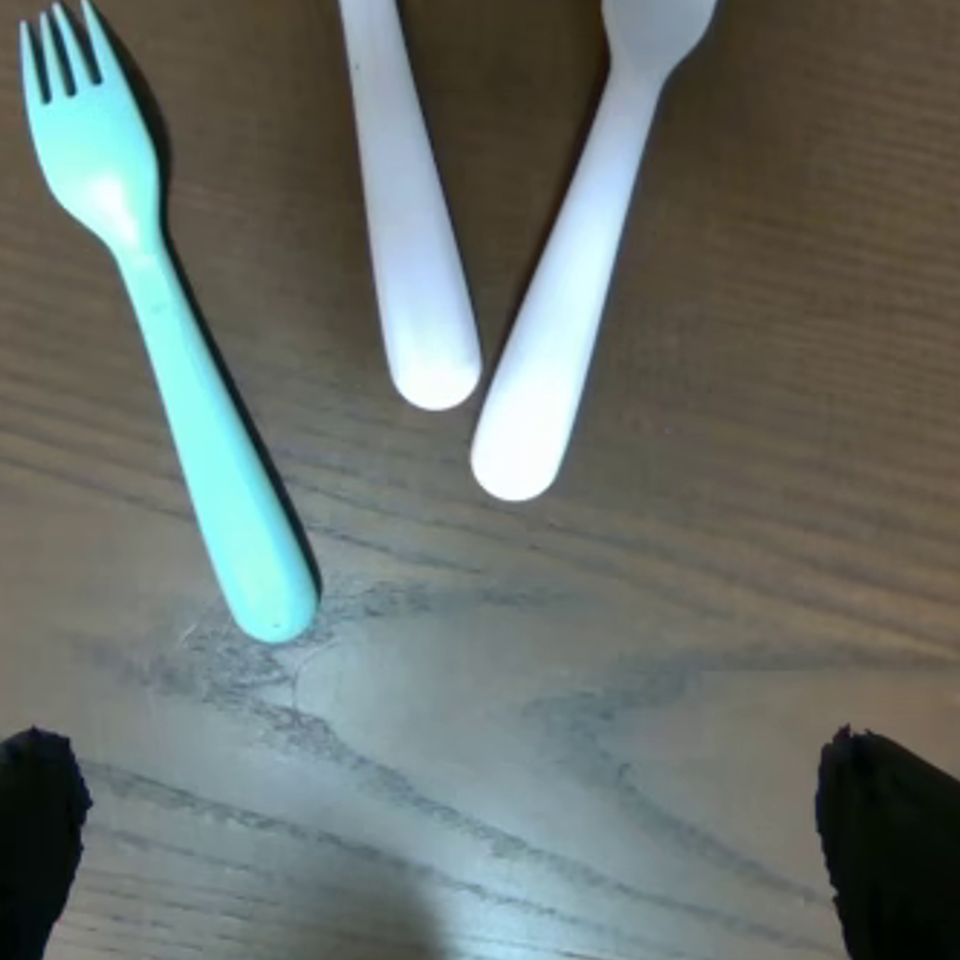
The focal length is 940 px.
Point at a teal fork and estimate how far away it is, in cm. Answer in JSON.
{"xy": [96, 151], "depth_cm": 21.2}
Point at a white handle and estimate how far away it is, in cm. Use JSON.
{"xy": [521, 440], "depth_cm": 22.8}
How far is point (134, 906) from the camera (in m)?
0.253
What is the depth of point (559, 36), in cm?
22.0
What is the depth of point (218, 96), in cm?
22.1
